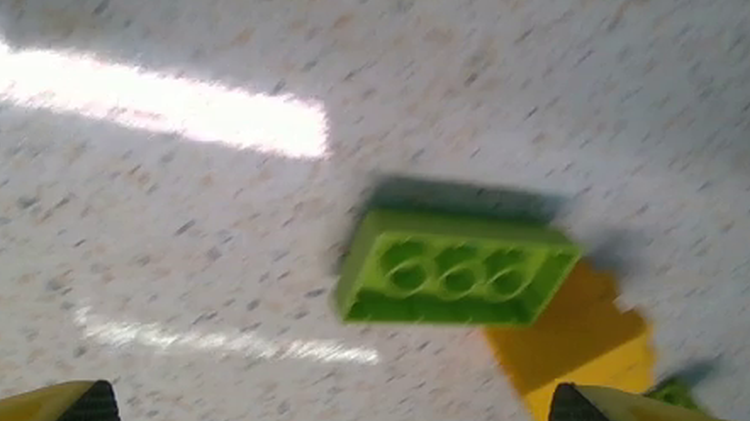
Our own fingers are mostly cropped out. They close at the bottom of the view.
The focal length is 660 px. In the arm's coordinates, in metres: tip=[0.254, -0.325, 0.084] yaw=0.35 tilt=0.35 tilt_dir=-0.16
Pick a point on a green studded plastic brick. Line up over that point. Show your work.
Green studded plastic brick: at (416, 267)
Spot straight below the gripper: (236, 142)
Gap right in the image ≈ 0.043 m
Gap up in the image ≈ -0.043 m
Image right, in the arm's axes = (cos(yaw), sin(yaw)) = (cos(0.35), sin(0.35)) = (0.939, 0.343)
Image up, in the arm's axes = (-sin(yaw), cos(yaw)) = (-0.343, 0.939)
Move = gap right * image right + gap up * image up = 0.043 * (0.939, 0.343) + (-0.043) * (-0.343, 0.939) = (0.055, -0.026) m
Goal = tip + move = (0.254, -0.325) + (0.055, -0.026) = (0.309, -0.351) m
Distance to move = sqrt(0.055^2 + (-0.026)^2) = 0.061 m
Lined up before the move (within 0.02 m)? 0.061 >= 0.02, so no
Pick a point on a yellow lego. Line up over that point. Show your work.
Yellow lego: at (586, 343)
Spot straight below the gripper: (236, 142)
Gap right in the image ≈ 0.089 m
Gap up in the image ≈ -0.070 m
Image right, in the arm's axes = (cos(yaw), sin(yaw)) = (cos(0.35), sin(0.35)) = (0.939, 0.343)
Image up, in the arm's axes = (-sin(yaw), cos(yaw)) = (-0.343, 0.939)
Move = gap right * image right + gap up * image up = 0.089 * (0.939, 0.343) + (-0.070) * (-0.343, 0.939) = (0.108, -0.035) m
Goal = tip + move = (0.254, -0.325) + (0.108, -0.035) = (0.362, -0.360) m
Distance to move = sqrt(0.108^2 + (-0.035)^2) = 0.114 m
Lined up before the move (within 0.02 m)? 0.114 >= 0.02, so no
